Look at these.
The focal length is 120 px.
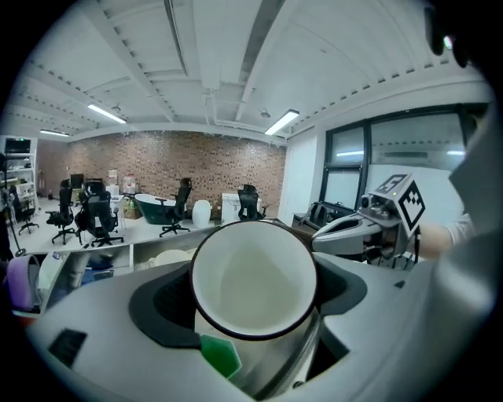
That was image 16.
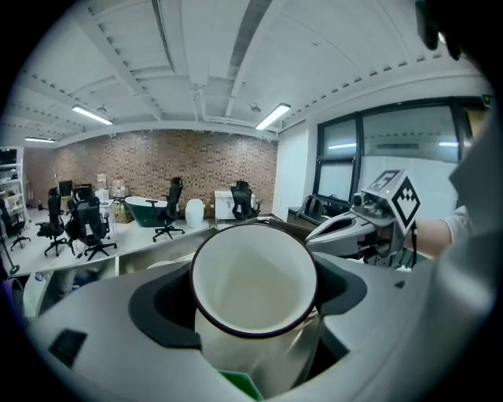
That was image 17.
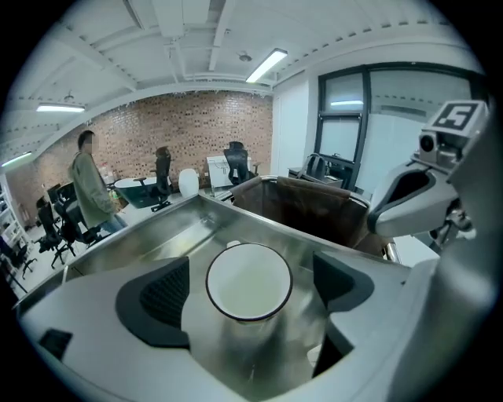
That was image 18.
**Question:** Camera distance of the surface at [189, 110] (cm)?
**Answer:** ~219 centimeters.

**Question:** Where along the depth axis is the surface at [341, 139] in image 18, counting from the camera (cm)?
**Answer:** ~176 centimeters.

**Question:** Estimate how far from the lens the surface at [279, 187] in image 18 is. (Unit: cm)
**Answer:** ~50 centimeters.

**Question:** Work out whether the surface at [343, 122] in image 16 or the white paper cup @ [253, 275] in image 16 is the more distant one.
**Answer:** The surface at [343, 122] in image 16.

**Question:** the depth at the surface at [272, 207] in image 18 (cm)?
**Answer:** ~56 centimeters.

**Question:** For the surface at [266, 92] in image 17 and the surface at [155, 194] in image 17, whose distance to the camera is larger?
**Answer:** The surface at [155, 194] in image 17.

